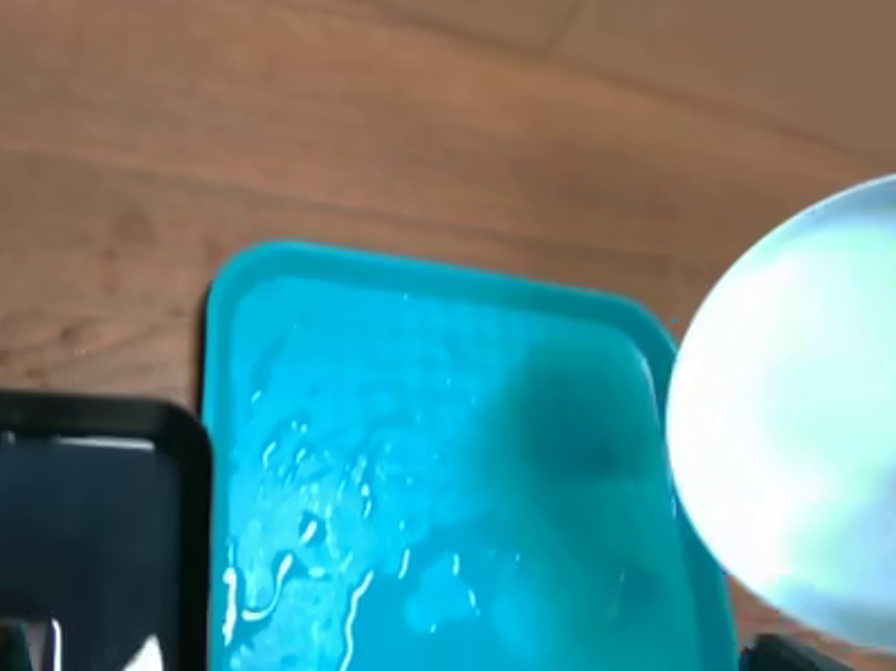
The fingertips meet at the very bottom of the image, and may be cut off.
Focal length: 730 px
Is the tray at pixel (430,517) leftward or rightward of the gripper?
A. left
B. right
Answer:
B.
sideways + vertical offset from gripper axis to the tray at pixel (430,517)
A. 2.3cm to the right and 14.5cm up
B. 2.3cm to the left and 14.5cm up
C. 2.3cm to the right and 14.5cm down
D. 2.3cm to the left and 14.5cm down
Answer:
C.
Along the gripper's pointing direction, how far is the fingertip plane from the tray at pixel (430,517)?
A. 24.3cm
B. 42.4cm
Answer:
A.
